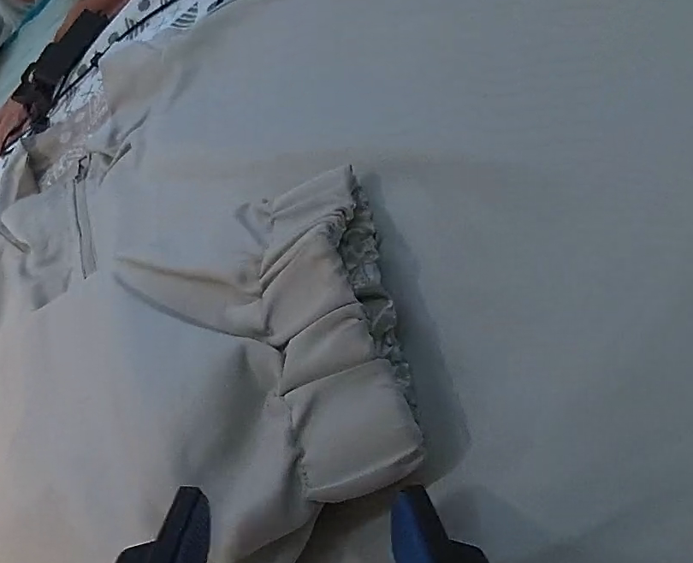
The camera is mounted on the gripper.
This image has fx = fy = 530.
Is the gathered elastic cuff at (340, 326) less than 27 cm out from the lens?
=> yes
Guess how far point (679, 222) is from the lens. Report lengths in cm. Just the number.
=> 12.2
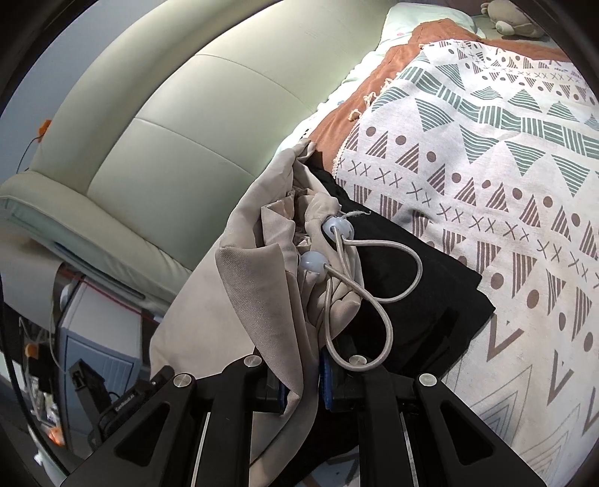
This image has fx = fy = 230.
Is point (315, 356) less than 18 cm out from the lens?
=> yes
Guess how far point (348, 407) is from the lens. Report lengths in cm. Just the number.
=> 6.8
